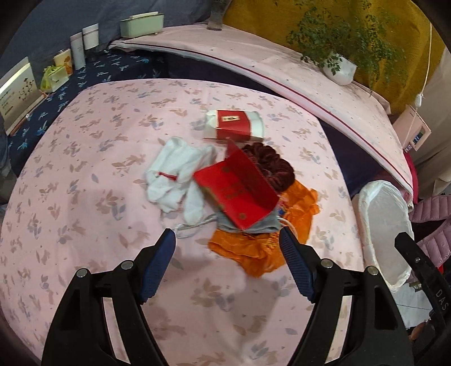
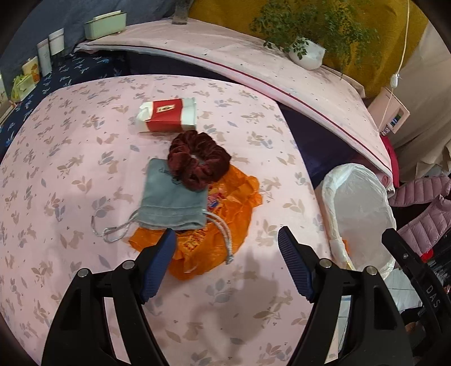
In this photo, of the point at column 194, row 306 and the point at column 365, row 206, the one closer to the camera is the point at column 194, row 306.
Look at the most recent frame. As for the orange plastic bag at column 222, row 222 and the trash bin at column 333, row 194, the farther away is the trash bin.
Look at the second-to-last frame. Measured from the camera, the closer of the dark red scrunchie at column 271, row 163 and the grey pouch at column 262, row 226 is the grey pouch.
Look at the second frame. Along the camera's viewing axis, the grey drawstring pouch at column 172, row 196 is 7.1in out.
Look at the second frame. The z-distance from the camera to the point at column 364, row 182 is 12.1in.
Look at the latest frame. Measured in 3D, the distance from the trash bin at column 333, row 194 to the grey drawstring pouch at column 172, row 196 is 9.0in.
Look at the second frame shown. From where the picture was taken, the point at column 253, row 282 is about 6.5in away.
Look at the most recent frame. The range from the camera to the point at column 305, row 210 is 8.8in.
